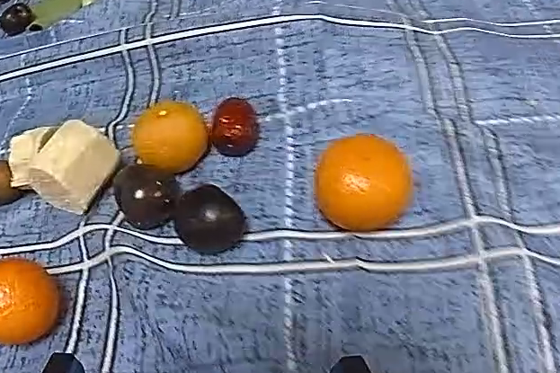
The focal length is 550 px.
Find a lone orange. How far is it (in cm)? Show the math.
Position in the image: (363, 182)
Endpoints: (363, 134), (363, 233)
Span in pixels = 233 − 134 = 99 px
Actual span ≈ 3.5 cm
Depth = focal length × actual span / span in pixels = 550 × 3.5 / 99 = 19.4 cm
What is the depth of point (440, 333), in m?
0.163
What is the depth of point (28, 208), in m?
0.256
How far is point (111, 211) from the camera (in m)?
0.237
